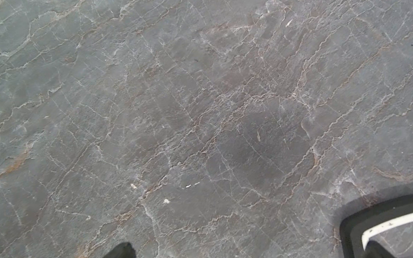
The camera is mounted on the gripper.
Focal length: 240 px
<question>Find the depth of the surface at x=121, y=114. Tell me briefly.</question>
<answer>About 222 millimetres from the camera.</answer>
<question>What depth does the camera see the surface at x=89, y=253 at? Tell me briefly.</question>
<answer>Around 201 millimetres.</answer>
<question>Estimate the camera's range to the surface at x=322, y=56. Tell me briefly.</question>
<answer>I'd estimate 187 millimetres.</answer>
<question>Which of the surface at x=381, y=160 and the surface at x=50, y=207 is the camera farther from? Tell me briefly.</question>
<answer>It would be the surface at x=50, y=207.</answer>
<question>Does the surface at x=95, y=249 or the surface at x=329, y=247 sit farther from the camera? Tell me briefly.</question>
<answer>The surface at x=95, y=249 is more distant.</answer>
